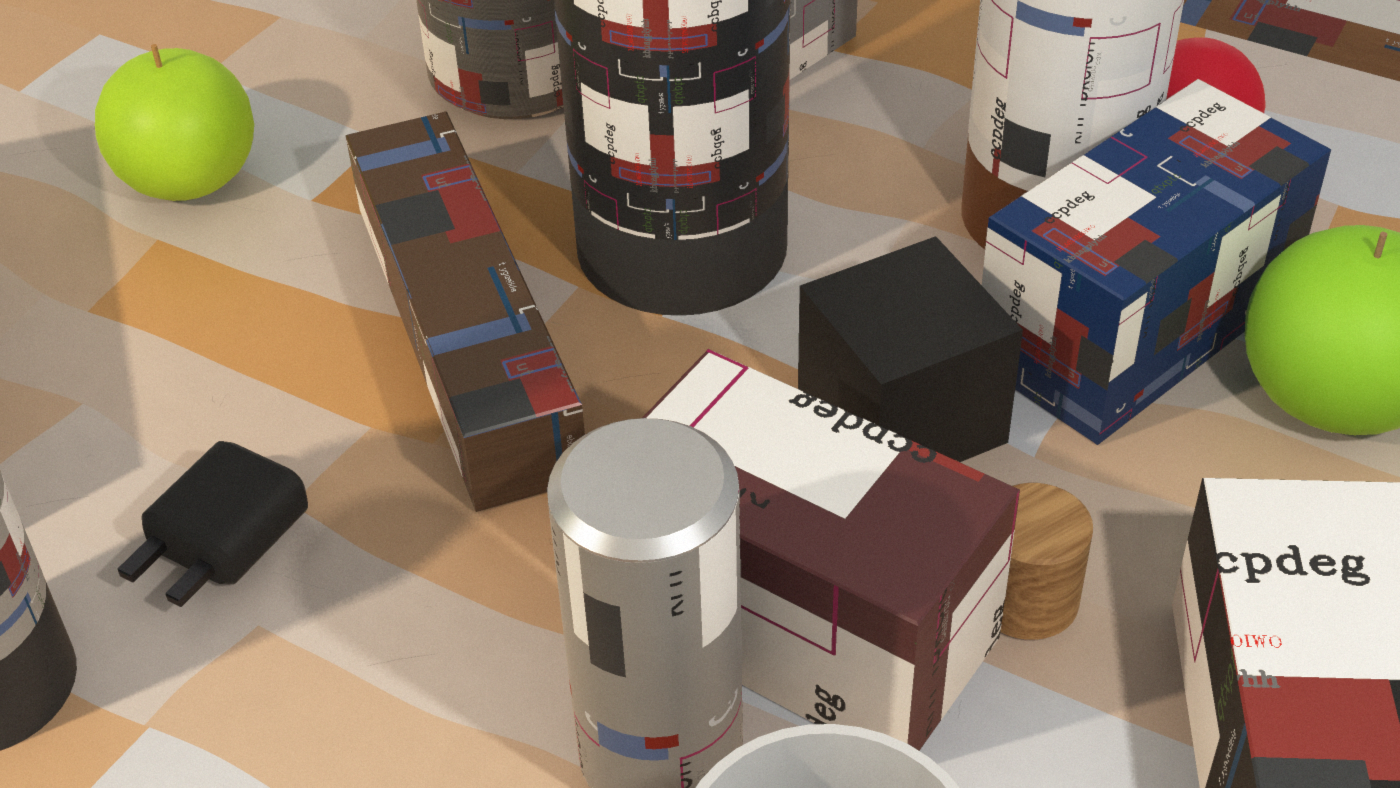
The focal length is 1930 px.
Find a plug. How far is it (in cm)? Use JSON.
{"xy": [218, 518], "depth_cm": 67.2}
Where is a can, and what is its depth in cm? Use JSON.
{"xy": [649, 601], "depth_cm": 52.7}
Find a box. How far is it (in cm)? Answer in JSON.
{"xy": [1148, 253], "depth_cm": 68.1}
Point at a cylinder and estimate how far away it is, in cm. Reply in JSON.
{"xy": [1046, 562], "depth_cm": 62.5}
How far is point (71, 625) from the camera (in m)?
0.67
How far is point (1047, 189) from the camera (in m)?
0.71
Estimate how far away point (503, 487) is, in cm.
69.7
